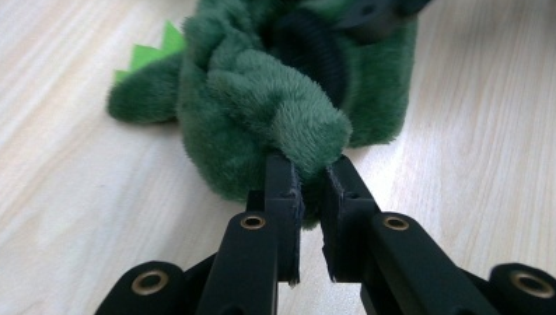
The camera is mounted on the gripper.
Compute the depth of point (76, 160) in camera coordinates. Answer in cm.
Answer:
Roughly 14.6cm from the viewpoint.
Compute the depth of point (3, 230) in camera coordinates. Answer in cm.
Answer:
Roughly 13.4cm from the viewpoint.
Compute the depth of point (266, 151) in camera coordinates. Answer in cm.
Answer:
Roughly 9.8cm from the viewpoint.
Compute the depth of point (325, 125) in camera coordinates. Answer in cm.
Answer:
Roughly 8.5cm from the viewpoint.
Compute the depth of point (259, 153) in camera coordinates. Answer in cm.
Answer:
Roughly 9.8cm from the viewpoint.
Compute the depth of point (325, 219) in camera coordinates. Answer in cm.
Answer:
Roughly 8.6cm from the viewpoint.
